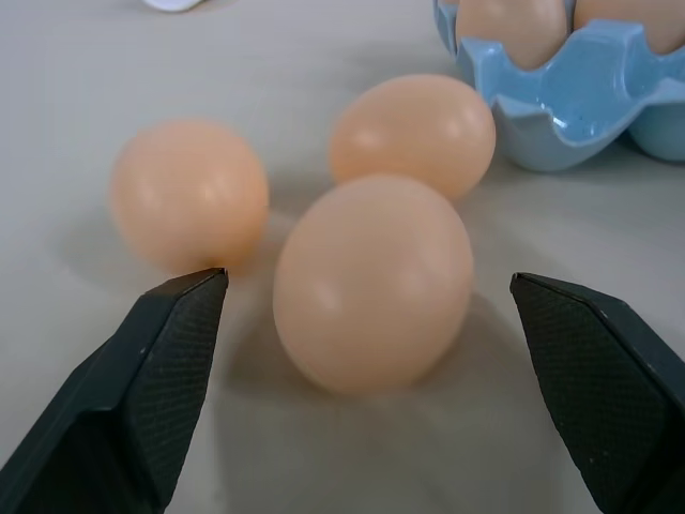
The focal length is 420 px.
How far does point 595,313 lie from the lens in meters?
0.07

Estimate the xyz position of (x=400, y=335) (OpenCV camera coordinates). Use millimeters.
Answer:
(11, 14, 75)

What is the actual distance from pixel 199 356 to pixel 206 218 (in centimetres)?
3.1

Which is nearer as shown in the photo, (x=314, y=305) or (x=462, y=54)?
(x=314, y=305)

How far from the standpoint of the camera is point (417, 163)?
0.353 ft

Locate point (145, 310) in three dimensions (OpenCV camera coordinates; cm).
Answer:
(-3.4, 0.9, 7.2)

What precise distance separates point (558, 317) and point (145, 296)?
7.8 centimetres

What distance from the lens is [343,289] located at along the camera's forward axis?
0.07 m

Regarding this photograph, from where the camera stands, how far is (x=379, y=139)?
0.359 ft

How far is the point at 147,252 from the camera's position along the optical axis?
10.0 cm

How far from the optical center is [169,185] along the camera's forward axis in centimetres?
9.4

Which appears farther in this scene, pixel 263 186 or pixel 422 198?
pixel 263 186

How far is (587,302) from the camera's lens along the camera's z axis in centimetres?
7.4

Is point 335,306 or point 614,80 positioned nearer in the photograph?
point 335,306

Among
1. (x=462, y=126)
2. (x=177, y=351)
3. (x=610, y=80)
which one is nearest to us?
(x=177, y=351)

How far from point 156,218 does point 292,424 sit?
54 millimetres

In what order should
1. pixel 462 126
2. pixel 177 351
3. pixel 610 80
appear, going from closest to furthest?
1. pixel 177 351
2. pixel 462 126
3. pixel 610 80

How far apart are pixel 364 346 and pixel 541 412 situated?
41 millimetres

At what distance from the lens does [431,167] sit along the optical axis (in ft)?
0.35

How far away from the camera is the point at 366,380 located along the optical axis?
76 millimetres

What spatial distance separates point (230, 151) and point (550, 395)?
8.6 centimetres

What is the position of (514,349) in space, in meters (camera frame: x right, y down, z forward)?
(0.040, 0.021, 0.097)

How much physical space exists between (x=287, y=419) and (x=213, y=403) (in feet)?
0.06
